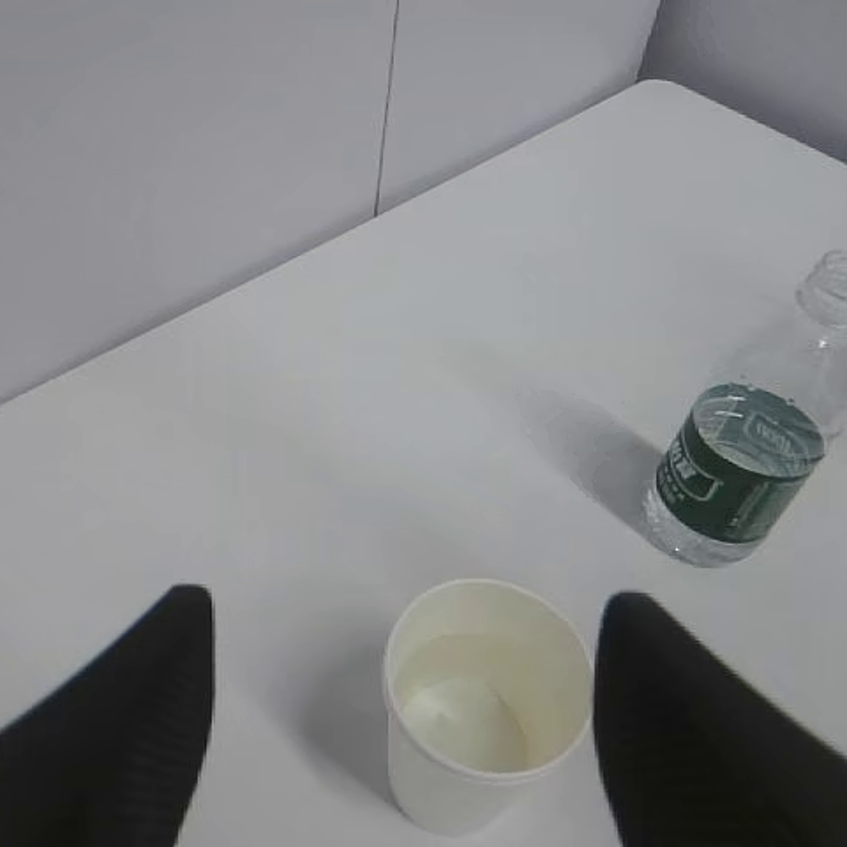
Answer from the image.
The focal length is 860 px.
**Question:** how far is the hand from the cup located at (487, 724) at the finger tips
Answer in millimeters.
**Answer:** 273 mm.

**Question:** what's the side-to-side gap from the fingers to the bottle located at (752, 443)
Answer in millimeters.
**Answer:** 158 mm right.

**Question:** What is the forward (approach-axis) distance from the jaw tips to the bottle located at (752, 443) in millimeters?
**Answer:** 267 mm.

